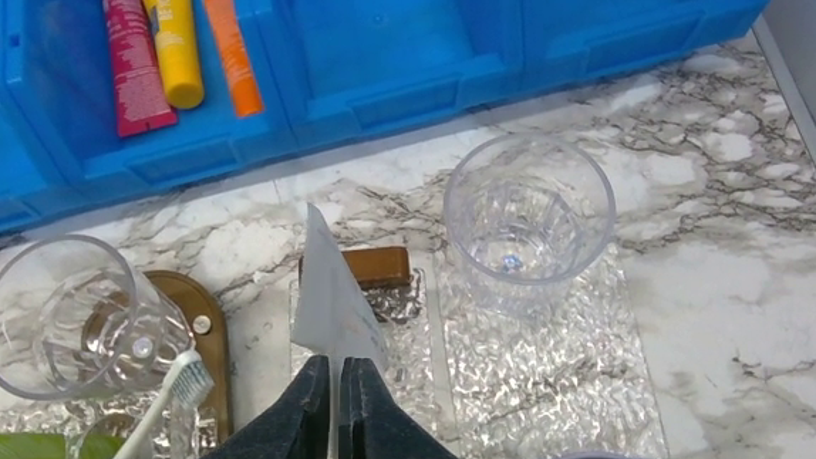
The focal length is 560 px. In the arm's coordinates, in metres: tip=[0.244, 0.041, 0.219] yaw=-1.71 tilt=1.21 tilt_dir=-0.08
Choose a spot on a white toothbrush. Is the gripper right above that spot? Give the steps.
White toothbrush: at (188, 384)
Where the gripper would land: (399, 435)
Error right in the picture ≈ -0.069 m
Error up in the picture ≈ 0.008 m
Picture right, in the arm's axes = (cos(yaw), sin(yaw)) = (cos(-1.71), sin(-1.71)) = (-0.139, -0.990)
Picture up, in the arm's axes = (-sin(yaw), cos(yaw)) = (0.990, -0.139)
Move = error right × picture right + error up × picture up = -0.069 × (-0.139, -0.990) + 0.008 × (0.990, -0.139) = (0.018, 0.067) m
Target = tip + move = (0.244, 0.041) + (0.018, 0.067) = (0.262, 0.108) m
Distance to move = √(0.018² + 0.067²) = 0.069 m
Lined up (within 0.02 m)? 0.069 ≥ 0.02, so no
